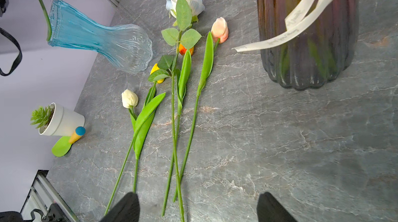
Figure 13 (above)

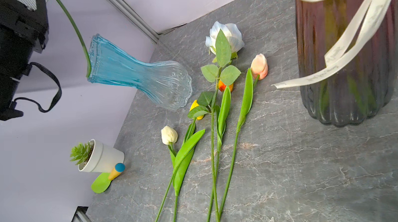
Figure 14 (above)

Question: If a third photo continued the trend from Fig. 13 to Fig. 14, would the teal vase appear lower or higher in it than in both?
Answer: lower

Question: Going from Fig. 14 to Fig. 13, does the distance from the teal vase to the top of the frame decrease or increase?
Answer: decrease

